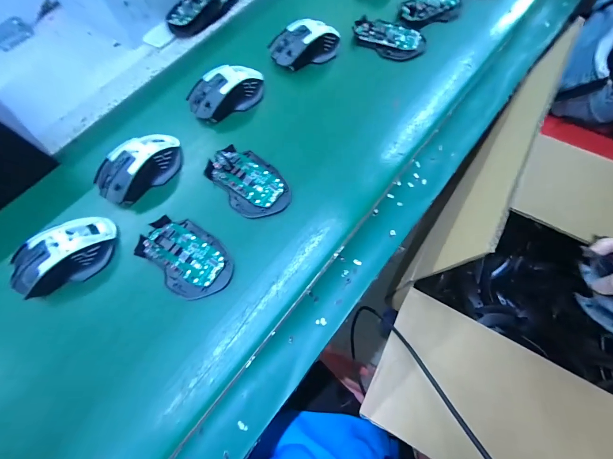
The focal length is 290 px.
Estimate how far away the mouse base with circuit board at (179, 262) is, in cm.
32.9
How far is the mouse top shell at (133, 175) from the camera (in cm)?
36.7
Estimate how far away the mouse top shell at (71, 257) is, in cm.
32.9
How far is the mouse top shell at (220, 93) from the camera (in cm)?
40.9
